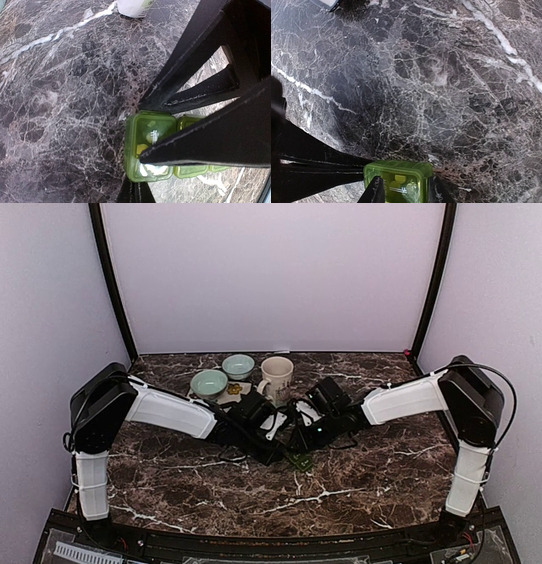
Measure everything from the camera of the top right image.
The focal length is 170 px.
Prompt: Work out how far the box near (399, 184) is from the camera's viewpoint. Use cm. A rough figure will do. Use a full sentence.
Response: The estimated depth of the box near (399, 184) from the camera is 9 centimeters.

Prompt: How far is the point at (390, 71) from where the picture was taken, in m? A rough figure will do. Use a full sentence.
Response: The point at (390, 71) appears at a camera distance of 0.12 meters.

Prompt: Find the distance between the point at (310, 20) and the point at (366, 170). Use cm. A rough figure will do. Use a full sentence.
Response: The distance separating the point at (310, 20) and the point at (366, 170) is roughly 18 centimeters.

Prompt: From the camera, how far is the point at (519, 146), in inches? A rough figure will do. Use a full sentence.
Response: Relative to the camera, the point at (519, 146) sits at a depth of 3 inches.

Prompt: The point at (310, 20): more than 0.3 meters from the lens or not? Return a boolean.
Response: False

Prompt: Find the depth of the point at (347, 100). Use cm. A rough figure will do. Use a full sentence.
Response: From the lens, the point at (347, 100) is about 14 centimeters away.

